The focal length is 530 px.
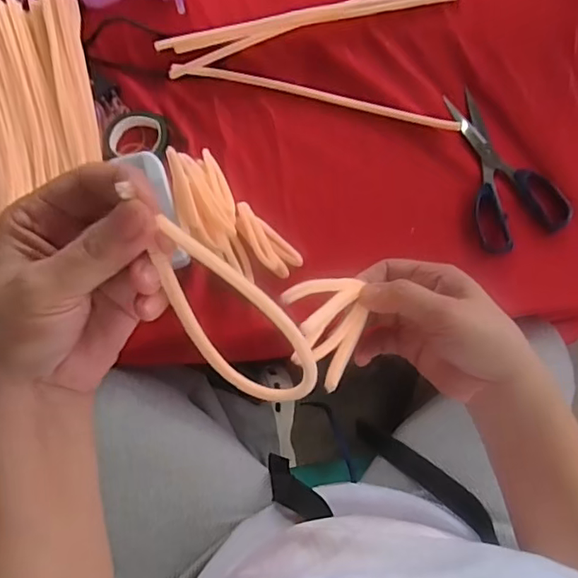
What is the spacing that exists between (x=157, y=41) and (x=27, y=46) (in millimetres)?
118

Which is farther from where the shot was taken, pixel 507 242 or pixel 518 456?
pixel 507 242

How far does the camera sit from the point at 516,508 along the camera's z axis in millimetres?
332

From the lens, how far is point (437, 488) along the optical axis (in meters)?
0.443

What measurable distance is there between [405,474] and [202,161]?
0.365 metres

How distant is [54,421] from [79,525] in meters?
0.063

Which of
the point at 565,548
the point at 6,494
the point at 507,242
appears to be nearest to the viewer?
the point at 6,494

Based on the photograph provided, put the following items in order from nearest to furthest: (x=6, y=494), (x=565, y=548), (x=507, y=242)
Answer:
(x=6, y=494) → (x=565, y=548) → (x=507, y=242)

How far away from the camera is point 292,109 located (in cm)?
59.4

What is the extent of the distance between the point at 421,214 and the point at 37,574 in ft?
1.488

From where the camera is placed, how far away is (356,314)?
1.119 feet

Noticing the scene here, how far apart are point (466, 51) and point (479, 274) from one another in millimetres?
241

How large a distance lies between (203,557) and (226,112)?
435 mm

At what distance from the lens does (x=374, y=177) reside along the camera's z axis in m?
0.573

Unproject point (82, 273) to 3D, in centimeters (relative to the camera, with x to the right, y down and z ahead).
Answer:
(-8.8, -0.4, 24.4)

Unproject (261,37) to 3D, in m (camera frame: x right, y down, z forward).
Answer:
(-0.022, -0.247, 0.603)

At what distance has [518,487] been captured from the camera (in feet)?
1.082

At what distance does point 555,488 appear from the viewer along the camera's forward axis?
31.2 cm

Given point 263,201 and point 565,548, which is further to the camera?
point 263,201

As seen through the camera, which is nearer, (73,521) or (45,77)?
(73,521)

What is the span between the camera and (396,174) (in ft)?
1.873

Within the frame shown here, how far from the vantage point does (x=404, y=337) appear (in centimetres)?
38.3

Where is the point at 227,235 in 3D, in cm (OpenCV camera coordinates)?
(-5.5, -4.4, 52.5)
